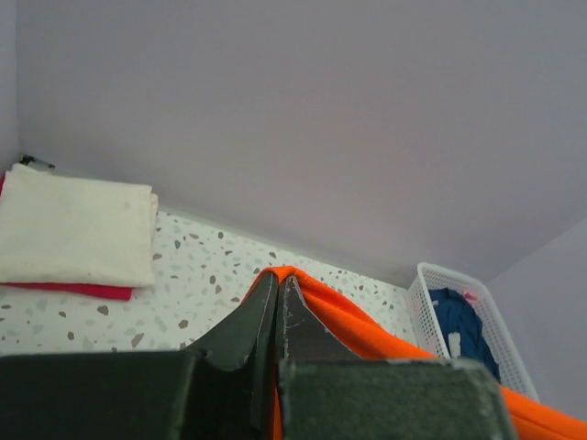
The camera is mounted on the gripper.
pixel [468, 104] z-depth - 63 cm
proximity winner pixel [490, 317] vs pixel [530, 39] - pixel [530, 39]
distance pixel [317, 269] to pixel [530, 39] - 60 cm
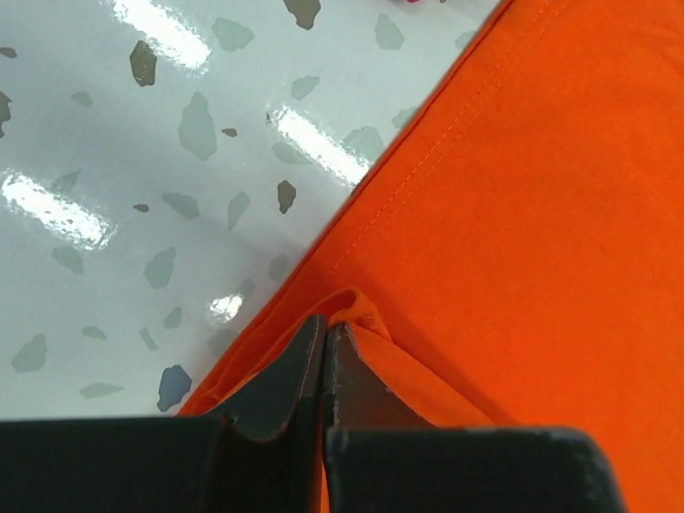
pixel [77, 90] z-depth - 15 cm
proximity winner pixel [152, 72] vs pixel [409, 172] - pixel [152, 72]
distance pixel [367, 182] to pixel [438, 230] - 4 cm
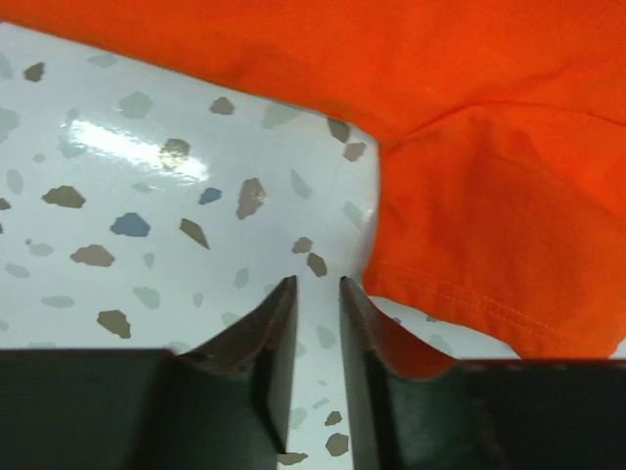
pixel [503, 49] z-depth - 16 cm
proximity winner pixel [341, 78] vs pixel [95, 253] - pixel [341, 78]
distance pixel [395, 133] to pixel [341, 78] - 3 cm
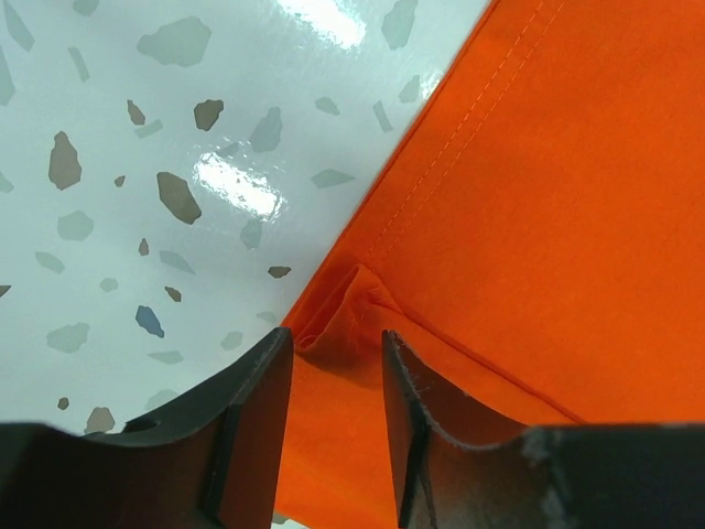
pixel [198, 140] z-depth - 15 cm
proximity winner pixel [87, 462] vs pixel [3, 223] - pixel [87, 462]
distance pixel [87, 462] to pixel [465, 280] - 15 cm
